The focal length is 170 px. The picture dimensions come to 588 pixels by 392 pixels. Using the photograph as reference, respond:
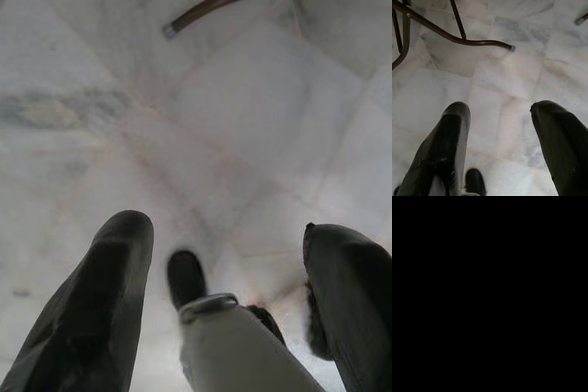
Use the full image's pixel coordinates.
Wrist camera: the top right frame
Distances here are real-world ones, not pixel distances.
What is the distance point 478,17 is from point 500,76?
1.157ft

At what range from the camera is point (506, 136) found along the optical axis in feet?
2.168

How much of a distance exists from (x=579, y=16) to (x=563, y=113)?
37.83 inches

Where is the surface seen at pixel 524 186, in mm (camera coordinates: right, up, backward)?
(127, -327, -616)

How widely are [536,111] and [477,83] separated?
2.079ft

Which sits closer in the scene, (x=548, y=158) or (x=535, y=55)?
(x=548, y=158)

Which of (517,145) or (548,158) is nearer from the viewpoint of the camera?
(548,158)

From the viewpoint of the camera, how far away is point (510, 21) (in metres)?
0.827

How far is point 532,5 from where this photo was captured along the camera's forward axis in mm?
855

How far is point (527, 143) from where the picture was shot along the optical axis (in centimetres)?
65.3

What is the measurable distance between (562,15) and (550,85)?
16.09 inches

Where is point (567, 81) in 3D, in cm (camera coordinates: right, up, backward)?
(33.0, 7.0, -71.8)

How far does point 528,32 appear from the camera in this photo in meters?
0.804

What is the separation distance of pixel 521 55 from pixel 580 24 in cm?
35.6

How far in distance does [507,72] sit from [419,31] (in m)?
0.512

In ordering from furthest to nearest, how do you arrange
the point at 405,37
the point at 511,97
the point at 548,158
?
the point at 511,97, the point at 405,37, the point at 548,158

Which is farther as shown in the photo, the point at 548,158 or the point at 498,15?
the point at 498,15

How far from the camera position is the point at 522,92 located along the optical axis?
2.307 feet

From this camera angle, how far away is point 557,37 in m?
0.801

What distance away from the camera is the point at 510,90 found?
0.707 meters

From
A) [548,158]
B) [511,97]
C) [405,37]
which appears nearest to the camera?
[548,158]

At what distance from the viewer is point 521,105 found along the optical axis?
69.1 centimetres

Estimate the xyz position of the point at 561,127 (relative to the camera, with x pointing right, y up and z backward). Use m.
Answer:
(0.030, -0.012, -0.071)
